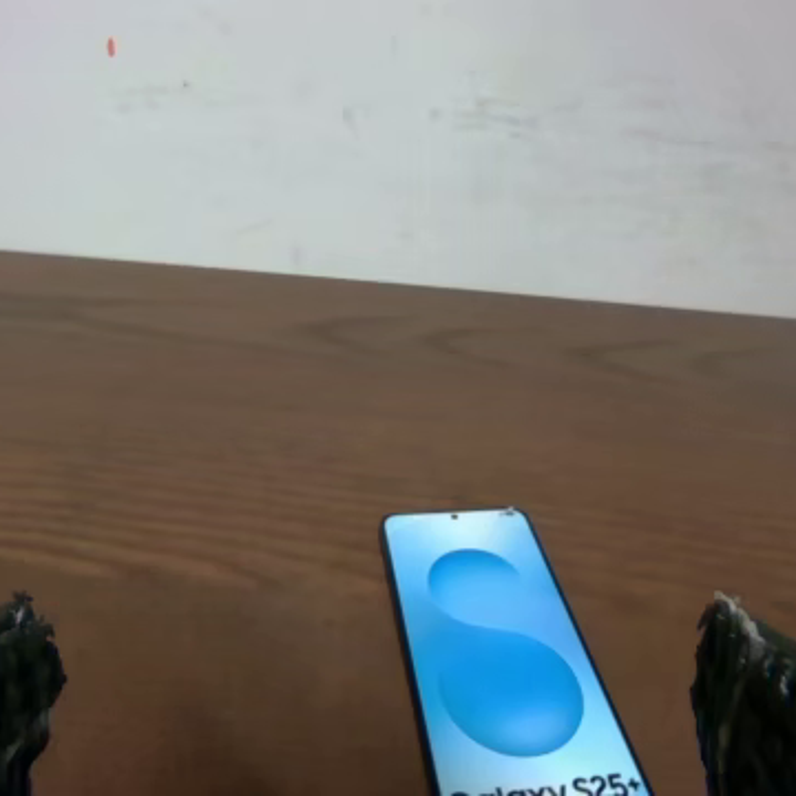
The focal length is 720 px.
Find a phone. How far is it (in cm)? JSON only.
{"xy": [518, 719], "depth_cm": 26.5}
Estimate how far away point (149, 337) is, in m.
0.498
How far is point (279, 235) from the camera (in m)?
0.593
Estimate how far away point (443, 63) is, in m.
0.525
